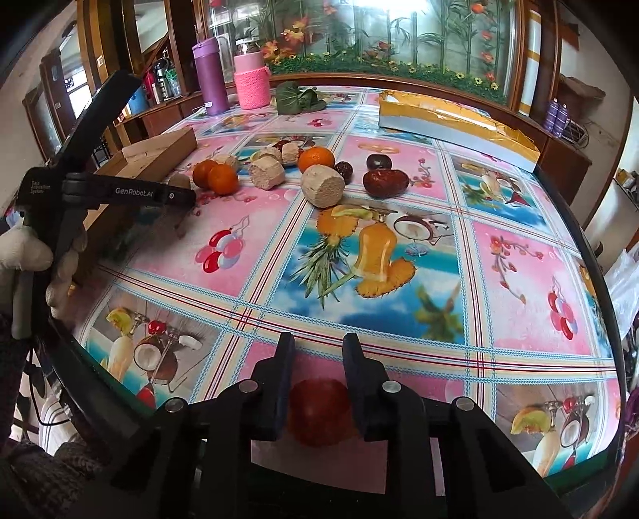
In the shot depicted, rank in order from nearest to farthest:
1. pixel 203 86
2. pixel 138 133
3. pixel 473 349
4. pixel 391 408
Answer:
pixel 391 408 → pixel 473 349 → pixel 203 86 → pixel 138 133

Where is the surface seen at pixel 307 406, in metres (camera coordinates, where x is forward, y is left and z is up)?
(0.103, 0.004, -0.061)

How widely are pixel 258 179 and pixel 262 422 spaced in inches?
8.46

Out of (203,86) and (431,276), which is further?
(203,86)

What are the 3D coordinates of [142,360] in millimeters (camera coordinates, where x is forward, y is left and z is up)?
(126, 115, -57)

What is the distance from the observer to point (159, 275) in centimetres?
17.1

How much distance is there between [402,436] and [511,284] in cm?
16.3

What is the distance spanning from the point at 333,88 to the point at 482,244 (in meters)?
0.57

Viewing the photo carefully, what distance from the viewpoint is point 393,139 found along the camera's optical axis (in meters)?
0.30

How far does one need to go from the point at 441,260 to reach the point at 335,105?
1.502 feet

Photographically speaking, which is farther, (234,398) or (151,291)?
(151,291)

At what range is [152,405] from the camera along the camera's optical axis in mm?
109

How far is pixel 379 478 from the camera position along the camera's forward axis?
0.09 metres

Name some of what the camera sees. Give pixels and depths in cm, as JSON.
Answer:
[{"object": "red fruit", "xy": [320, 411], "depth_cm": 10.0}]

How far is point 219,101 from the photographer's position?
47.2cm

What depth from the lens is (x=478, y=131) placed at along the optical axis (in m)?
0.27

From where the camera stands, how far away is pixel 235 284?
0.16 meters

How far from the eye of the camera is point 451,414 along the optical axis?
6.4 centimetres
